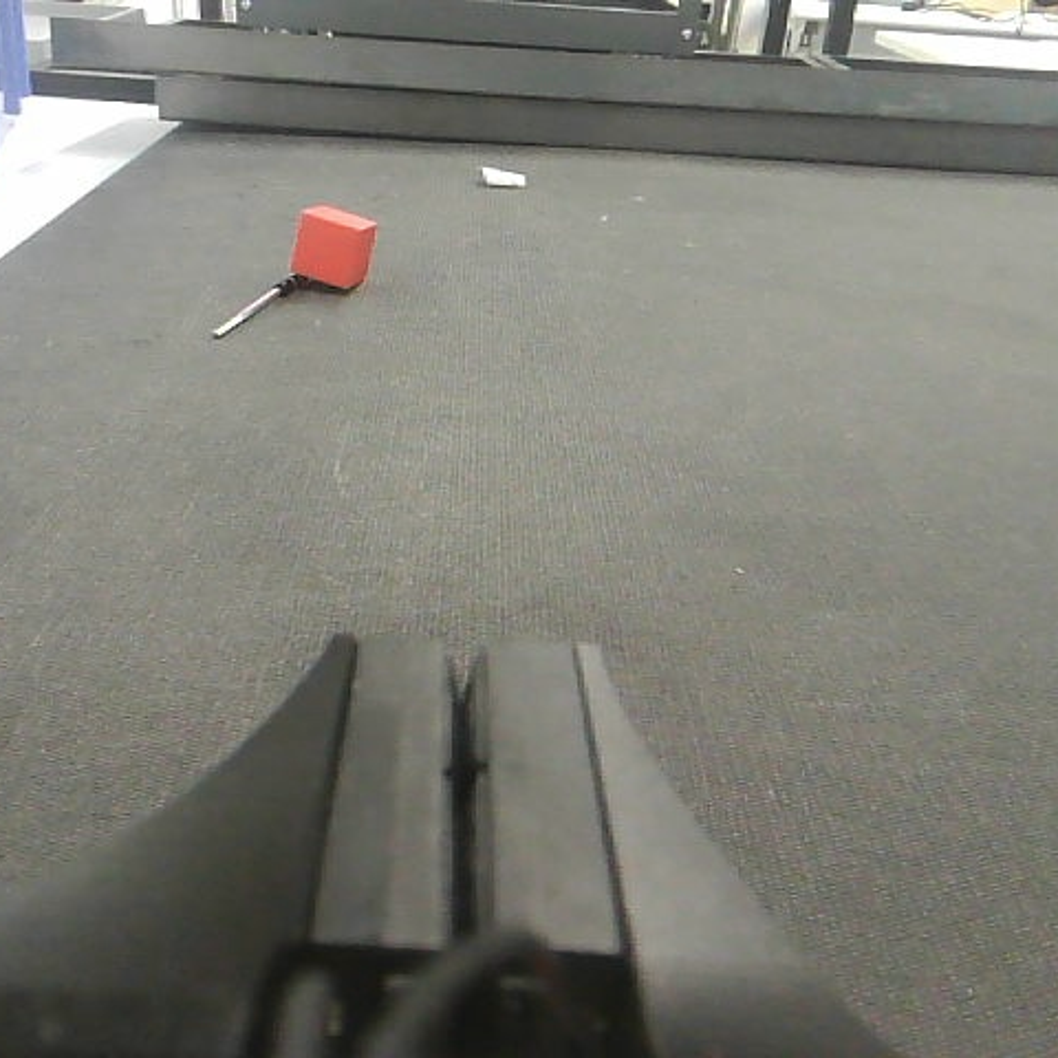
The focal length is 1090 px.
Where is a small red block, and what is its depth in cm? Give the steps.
Location: (336, 241)
Endpoints: (297, 238), (368, 254)
Size in pixels = √((368 - 297)² + (254 - 238)²) = 73 px
Physical size ≈ 4.0 cm
Distance from the camera = focal length · physical size / size in pixels = 1090 · 4.0 / 73 = 59.7 cm
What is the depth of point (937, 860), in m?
0.264
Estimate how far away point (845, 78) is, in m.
0.970
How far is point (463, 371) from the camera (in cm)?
52.1
